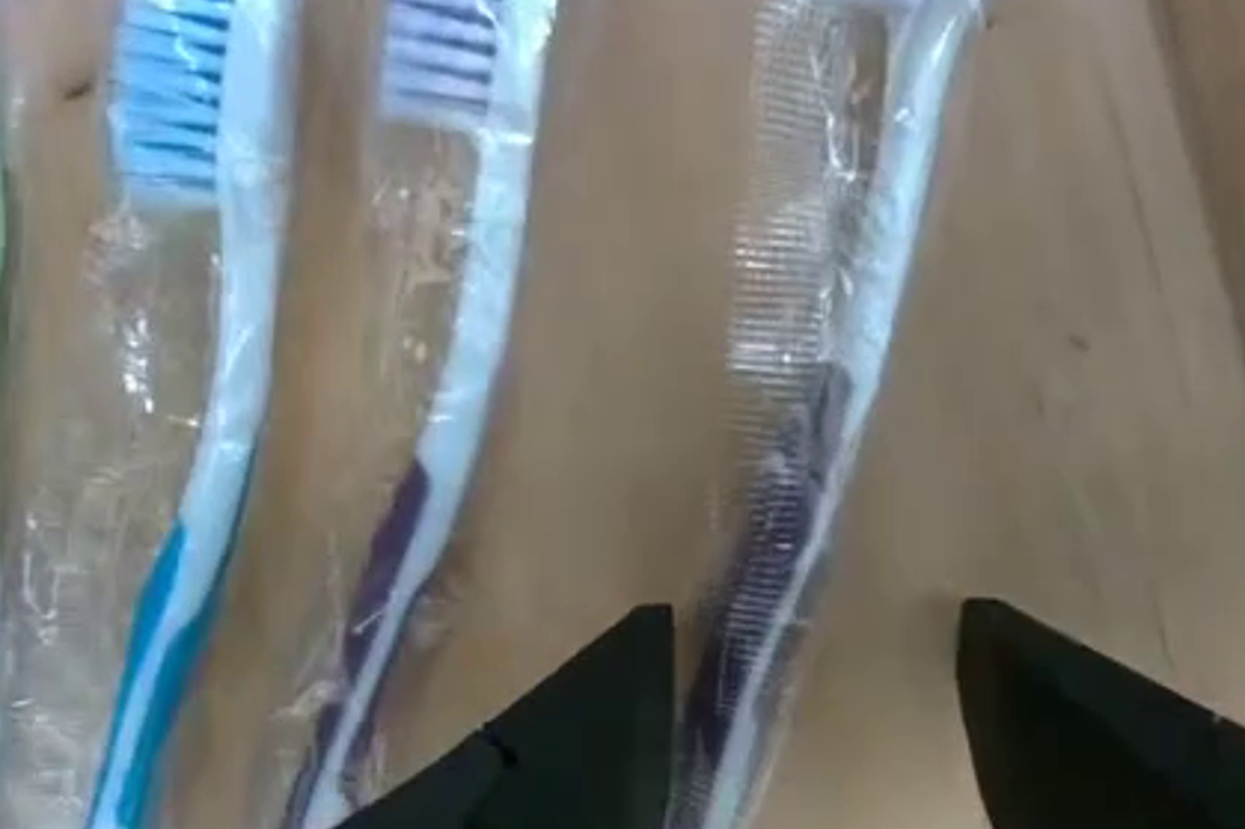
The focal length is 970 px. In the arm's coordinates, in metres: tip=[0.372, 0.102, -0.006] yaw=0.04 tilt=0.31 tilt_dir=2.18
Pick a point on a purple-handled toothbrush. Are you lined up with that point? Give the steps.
Purple-handled toothbrush: pixel (777, 527)
Going straight down, the gripper lands at: (843, 633)
Offset right in the image: about -0.006 m
Offset up in the image: about 0.013 m
Image right, in the arm's axes = (cos(yaw), sin(yaw)) = (cos(0.04), sin(0.04)) = (0.999, 0.040)
Image up, in the arm's axes = (-sin(yaw), cos(yaw)) = (-0.040, 0.999)
Move = offset right * image right + offset up * image up = -0.006 * (0.999, 0.040) + 0.013 * (-0.040, 0.999) = (-0.007, 0.013) m
New position = tip + move = (0.372, 0.102) + (-0.007, 0.013) = (0.365, 0.115) m
Distance to move = sqrt((-0.007)^2 + 0.013^2) = 0.015 m
Lined up (within 0.02 m)? 0.015 < 0.02, so yes
